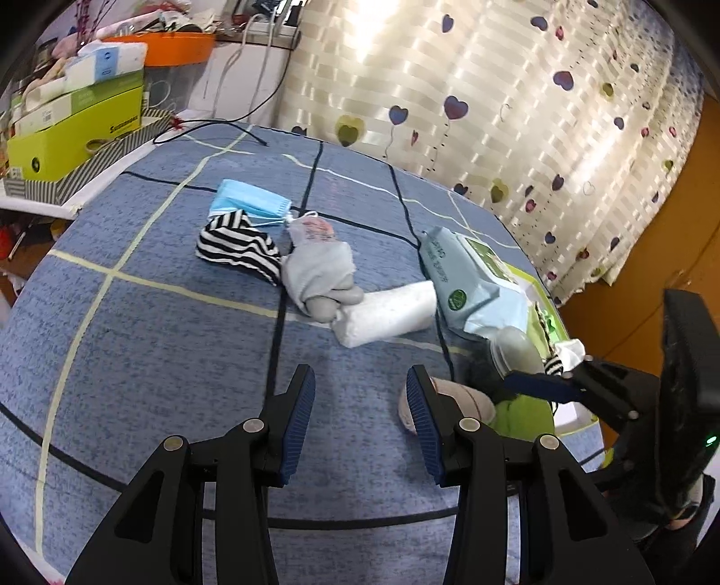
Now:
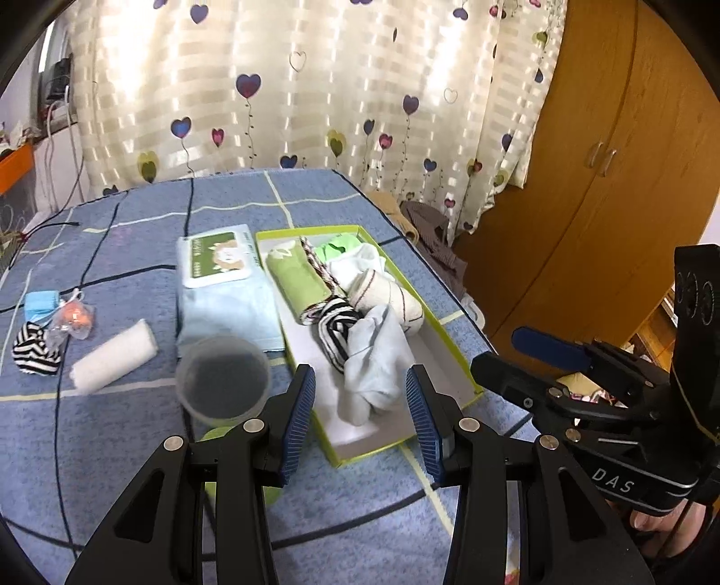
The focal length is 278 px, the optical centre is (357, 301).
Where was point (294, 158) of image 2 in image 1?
[465, 188]
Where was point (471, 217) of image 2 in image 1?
[563, 294]
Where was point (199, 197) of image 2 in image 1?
[404, 188]
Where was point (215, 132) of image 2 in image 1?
[414, 133]
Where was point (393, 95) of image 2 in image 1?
[552, 171]
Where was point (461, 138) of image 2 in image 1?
[583, 227]
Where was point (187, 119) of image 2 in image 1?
[405, 111]
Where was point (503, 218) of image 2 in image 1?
[583, 305]
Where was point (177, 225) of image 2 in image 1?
[395, 204]
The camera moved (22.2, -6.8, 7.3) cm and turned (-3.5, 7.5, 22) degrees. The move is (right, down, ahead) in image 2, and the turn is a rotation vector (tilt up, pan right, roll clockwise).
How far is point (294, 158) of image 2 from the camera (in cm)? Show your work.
Match in image 1: (465, 188)
Lens distortion: too large to triangulate
Estimated depth ≈ 61.7 cm
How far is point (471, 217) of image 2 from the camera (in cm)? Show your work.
Match in image 1: (563, 294)
Lens distortion: too large to triangulate
Estimated depth ≈ 93.1 cm
